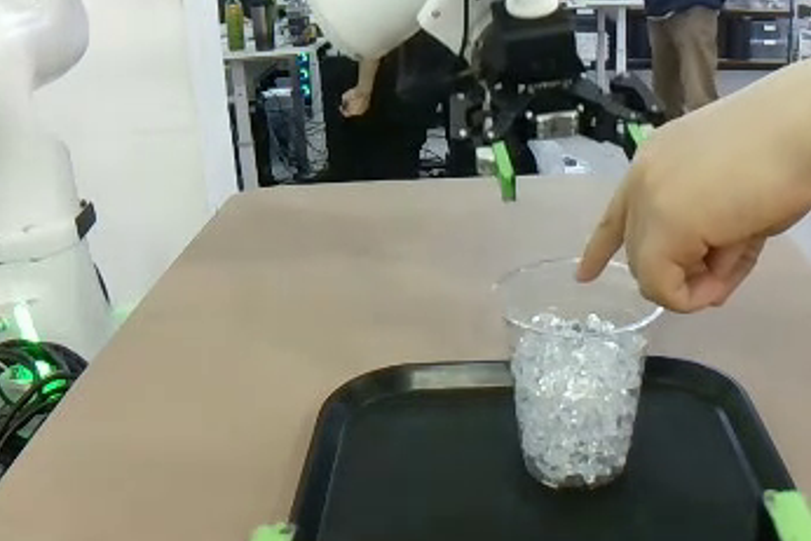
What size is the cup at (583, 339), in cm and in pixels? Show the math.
Actual span ≈ 11.8 cm
Opposite edges: (571, 261), (607, 481)
Apparent span = √((607 − 571)² + (481 − 261)²) = 223 px
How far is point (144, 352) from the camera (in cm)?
61.3
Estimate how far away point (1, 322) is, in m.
0.77
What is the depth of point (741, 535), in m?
0.38
